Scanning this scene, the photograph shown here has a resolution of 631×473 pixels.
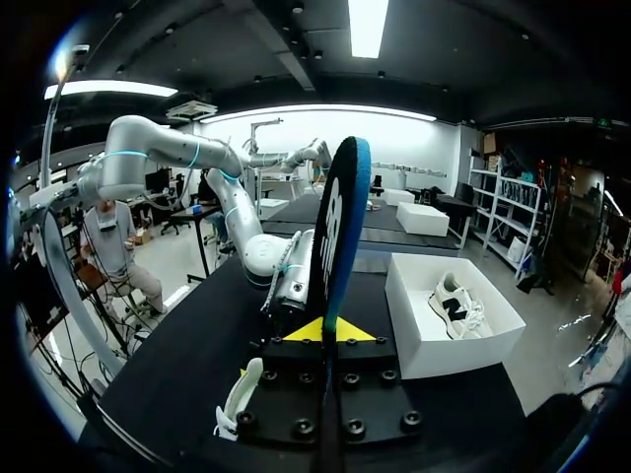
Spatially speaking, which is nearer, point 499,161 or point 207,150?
point 207,150

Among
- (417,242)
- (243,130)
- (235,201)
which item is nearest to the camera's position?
(235,201)

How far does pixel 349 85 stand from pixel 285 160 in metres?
3.54

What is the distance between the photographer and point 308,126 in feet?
13.46

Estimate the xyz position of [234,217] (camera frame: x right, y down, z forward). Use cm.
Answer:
(-27.8, -7.3, 54.9)

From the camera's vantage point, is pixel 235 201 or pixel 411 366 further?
pixel 235 201

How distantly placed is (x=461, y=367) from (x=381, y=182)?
381.4 centimetres

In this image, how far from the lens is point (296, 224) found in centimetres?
136.3

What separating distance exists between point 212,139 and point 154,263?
2.76m

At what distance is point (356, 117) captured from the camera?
3.94 meters

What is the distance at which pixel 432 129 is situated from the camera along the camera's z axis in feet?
12.38

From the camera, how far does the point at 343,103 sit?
374.1 centimetres

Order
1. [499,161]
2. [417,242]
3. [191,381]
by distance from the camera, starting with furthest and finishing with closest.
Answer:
[499,161] → [417,242] → [191,381]

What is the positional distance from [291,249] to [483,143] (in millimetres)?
5343

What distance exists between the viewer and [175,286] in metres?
1.76

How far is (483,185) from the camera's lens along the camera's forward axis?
373.1cm

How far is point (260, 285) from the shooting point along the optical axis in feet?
1.62

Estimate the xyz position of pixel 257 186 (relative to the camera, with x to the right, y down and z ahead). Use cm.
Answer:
(-74.7, -57.3, 198.5)

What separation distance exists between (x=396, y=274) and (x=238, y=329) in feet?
1.53

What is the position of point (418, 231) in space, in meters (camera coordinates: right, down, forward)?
(0.594, -0.077, 1.312)

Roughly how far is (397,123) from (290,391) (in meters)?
4.88

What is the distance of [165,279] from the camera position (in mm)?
1841

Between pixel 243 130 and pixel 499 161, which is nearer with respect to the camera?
pixel 499 161
